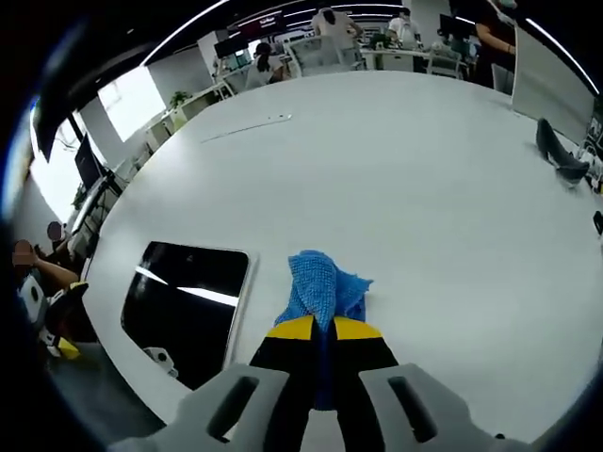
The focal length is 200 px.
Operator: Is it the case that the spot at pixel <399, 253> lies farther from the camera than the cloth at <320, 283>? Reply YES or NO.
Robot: YES
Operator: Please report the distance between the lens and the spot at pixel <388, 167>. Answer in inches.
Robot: about 9.2 inches
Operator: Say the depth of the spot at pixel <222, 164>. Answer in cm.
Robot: about 34.1 centimetres
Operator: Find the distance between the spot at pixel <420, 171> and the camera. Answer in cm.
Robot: about 21.8 centimetres
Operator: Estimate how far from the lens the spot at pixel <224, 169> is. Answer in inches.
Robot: about 12.8 inches
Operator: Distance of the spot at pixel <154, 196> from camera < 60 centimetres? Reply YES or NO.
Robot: YES
